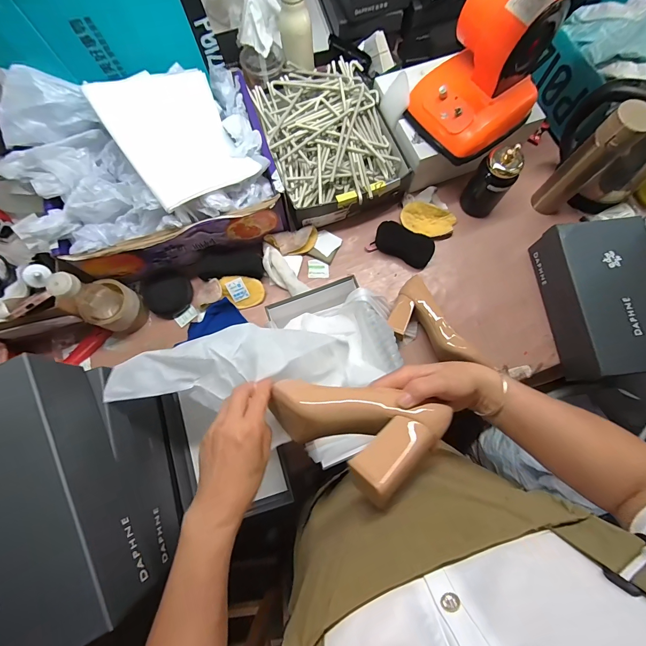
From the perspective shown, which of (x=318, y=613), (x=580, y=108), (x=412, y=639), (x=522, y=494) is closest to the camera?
(x=412, y=639)

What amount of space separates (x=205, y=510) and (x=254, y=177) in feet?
1.76

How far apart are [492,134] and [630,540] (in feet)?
2.20

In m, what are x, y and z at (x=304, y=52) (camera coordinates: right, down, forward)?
(-0.038, -0.577, 0.707)

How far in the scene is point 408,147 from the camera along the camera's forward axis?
669mm

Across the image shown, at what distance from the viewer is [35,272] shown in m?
0.55

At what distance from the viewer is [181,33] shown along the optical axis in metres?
0.57

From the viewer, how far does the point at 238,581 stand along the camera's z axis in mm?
965

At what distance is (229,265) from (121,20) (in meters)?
0.41

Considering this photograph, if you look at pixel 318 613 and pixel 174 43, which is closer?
pixel 318 613

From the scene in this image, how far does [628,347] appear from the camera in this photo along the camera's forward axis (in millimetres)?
555

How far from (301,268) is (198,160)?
0.899 ft

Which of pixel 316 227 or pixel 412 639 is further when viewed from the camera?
pixel 316 227

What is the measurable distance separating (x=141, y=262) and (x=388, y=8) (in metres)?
0.80

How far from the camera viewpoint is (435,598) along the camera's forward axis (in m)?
0.21

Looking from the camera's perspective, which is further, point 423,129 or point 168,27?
point 423,129

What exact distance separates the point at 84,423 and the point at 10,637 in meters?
0.20

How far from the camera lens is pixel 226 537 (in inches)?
12.17

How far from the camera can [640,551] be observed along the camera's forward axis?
19.7 centimetres

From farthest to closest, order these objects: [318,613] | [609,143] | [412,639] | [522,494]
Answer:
[609,143] > [522,494] > [318,613] > [412,639]

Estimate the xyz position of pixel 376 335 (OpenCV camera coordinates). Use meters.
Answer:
(0.098, 0.022, 0.593)

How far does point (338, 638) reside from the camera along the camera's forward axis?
21.2 cm

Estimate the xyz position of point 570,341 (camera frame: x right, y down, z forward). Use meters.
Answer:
(0.479, 0.035, 0.618)
